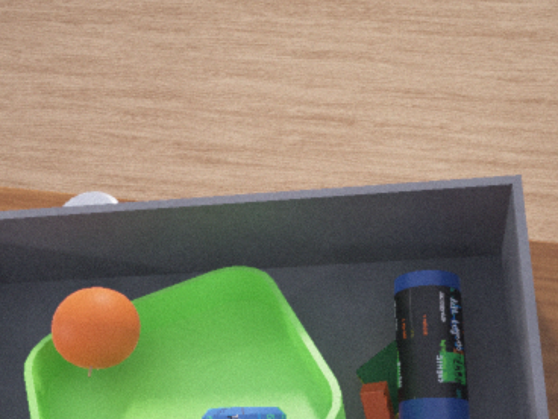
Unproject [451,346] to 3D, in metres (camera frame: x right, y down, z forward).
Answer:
(0.159, 0.127, 0.695)

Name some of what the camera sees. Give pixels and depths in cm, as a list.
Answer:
- block (378, 406): 71.4 cm
- bottle (431, 374): 68.2 cm

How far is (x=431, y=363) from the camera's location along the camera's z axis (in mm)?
686

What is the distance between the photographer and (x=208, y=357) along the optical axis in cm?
73.2

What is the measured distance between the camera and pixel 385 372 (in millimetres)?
755

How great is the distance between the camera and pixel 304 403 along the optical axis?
26.11 inches

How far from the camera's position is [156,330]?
779 millimetres

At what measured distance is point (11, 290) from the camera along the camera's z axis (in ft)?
3.005

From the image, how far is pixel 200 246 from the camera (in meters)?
0.808

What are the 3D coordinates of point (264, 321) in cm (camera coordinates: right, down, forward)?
(-1.4, 11.1, 76.1)

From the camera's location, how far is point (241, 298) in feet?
2.603
